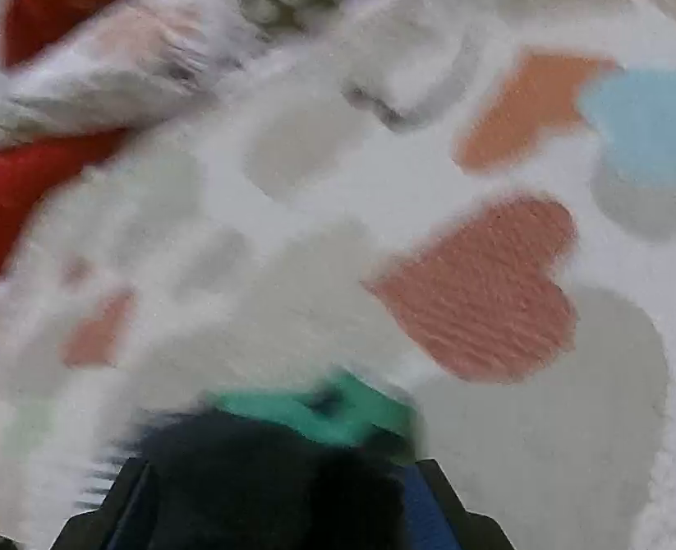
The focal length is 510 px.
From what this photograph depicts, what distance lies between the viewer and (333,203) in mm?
309

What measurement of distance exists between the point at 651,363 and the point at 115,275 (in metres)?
0.413

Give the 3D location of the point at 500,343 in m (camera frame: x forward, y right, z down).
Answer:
(0.190, 0.064, 0.025)

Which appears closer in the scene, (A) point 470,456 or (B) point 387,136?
(A) point 470,456

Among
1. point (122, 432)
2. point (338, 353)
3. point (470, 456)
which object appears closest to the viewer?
point (470, 456)

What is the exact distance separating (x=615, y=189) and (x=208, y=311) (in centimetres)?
24.0

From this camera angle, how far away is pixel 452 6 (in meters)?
0.387

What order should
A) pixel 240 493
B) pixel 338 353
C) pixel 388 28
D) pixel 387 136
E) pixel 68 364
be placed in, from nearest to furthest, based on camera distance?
pixel 240 493 → pixel 338 353 → pixel 387 136 → pixel 68 364 → pixel 388 28

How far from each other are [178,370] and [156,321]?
2.50 inches

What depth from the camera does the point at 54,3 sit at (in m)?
0.603

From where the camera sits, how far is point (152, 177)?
1.633 ft

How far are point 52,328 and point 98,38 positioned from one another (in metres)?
0.451

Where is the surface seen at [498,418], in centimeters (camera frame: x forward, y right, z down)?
(17.2, 5.9, 5.1)

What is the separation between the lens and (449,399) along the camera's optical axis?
7.38 inches

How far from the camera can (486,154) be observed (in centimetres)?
25.9

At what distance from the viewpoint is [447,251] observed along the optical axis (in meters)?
0.231

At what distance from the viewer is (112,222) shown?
49.2 cm

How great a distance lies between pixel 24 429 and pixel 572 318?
405 millimetres

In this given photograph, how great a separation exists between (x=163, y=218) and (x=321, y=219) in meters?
0.194

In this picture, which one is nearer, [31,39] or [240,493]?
[240,493]

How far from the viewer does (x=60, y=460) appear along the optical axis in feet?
0.959

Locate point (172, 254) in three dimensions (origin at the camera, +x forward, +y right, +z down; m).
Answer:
(0.386, -0.131, -0.018)
